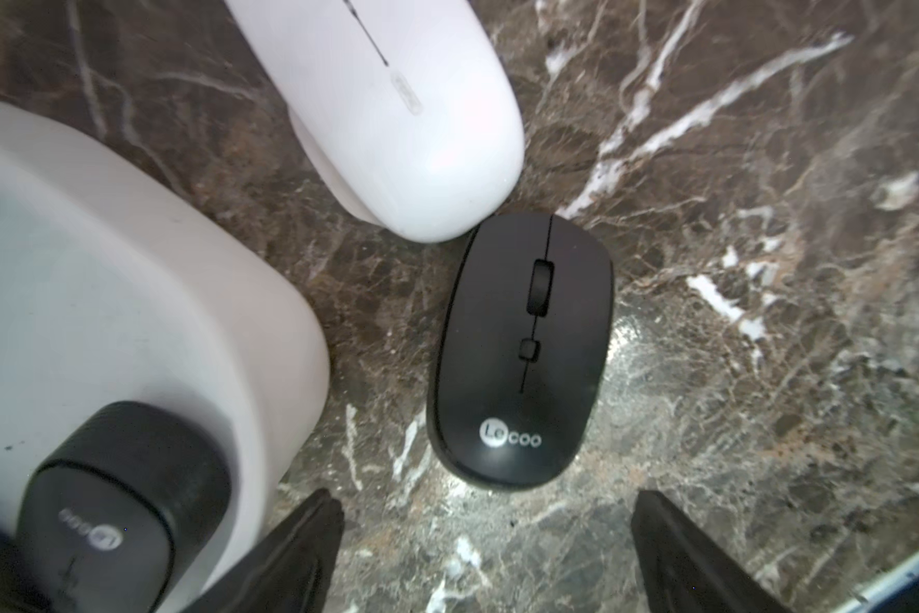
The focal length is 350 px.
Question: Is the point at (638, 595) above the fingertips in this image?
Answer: no

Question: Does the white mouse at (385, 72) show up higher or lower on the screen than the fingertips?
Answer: higher

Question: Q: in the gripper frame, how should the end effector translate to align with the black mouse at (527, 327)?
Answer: right 13 mm, then up 33 mm

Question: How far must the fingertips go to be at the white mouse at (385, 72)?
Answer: approximately 112 mm

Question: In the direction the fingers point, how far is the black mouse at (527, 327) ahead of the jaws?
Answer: approximately 34 mm

